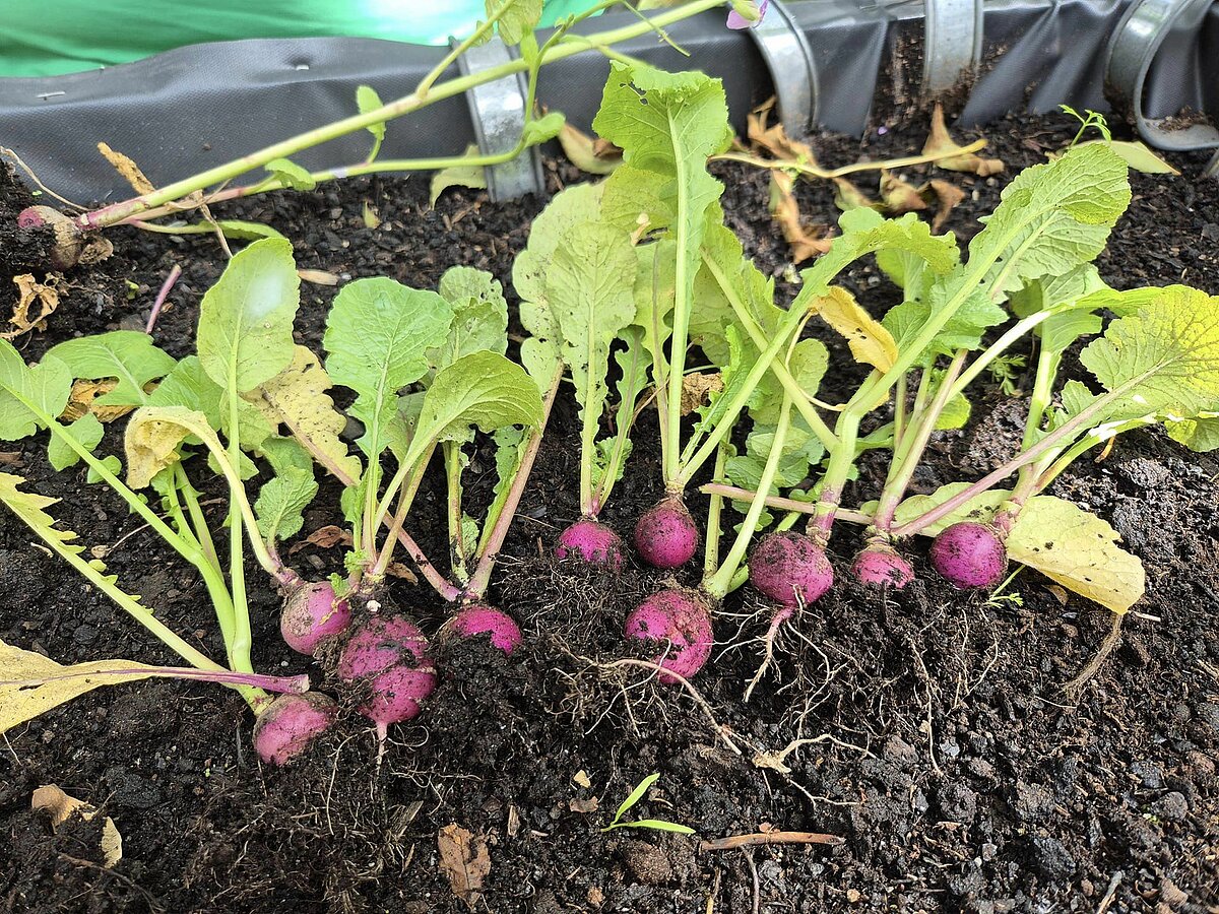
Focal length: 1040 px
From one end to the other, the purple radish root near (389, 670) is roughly 0.050 metres.
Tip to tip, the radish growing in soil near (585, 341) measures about 0.158 metres.
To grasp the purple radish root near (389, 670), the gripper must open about 0.033 metres.
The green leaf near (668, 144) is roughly 0.052 metres across.
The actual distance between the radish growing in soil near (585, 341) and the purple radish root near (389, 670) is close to 0.157 metres.
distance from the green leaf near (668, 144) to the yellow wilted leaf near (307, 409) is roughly 0.182 metres
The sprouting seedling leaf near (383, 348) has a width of 0.041 metres.
